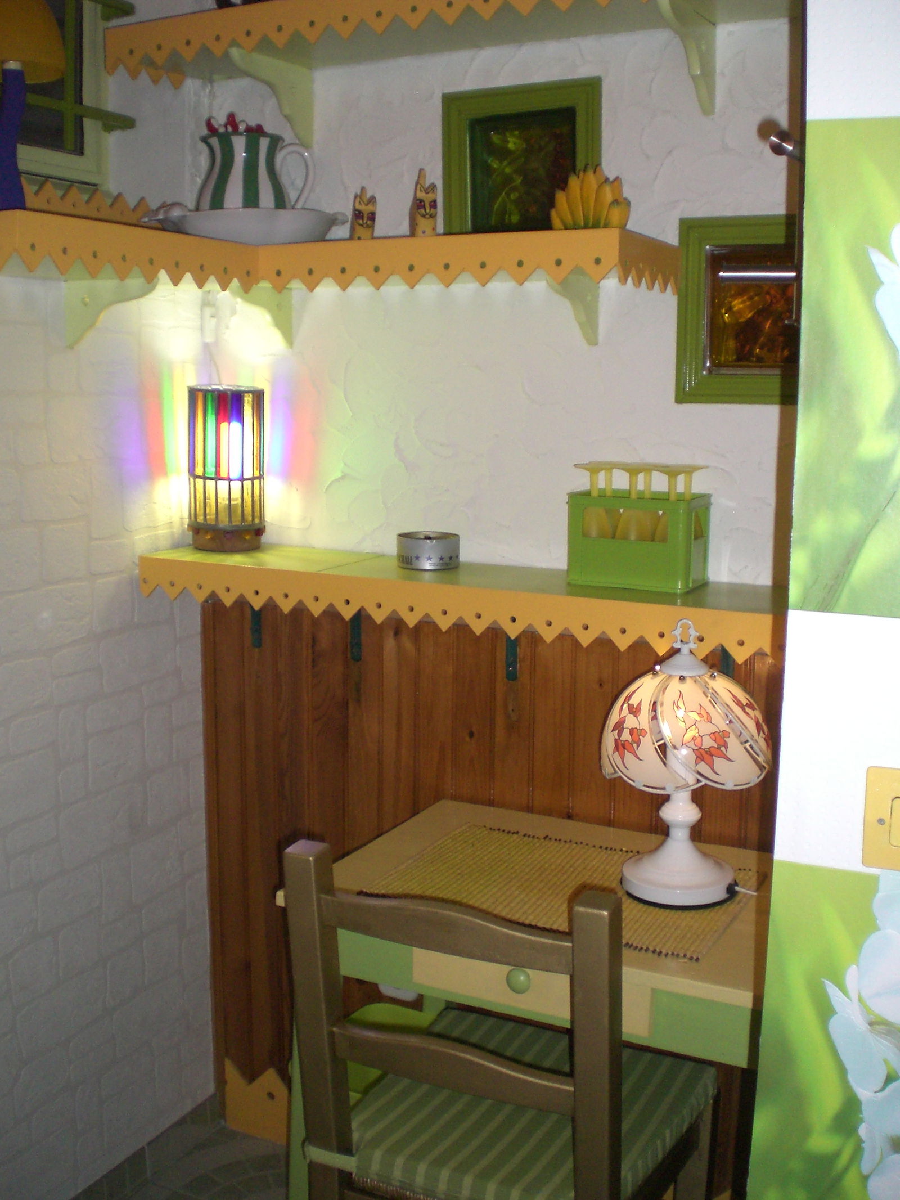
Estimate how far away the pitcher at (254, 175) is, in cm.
206.6
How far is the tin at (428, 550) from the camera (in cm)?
208.8
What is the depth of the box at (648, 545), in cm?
192.1
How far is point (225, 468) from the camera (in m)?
2.20
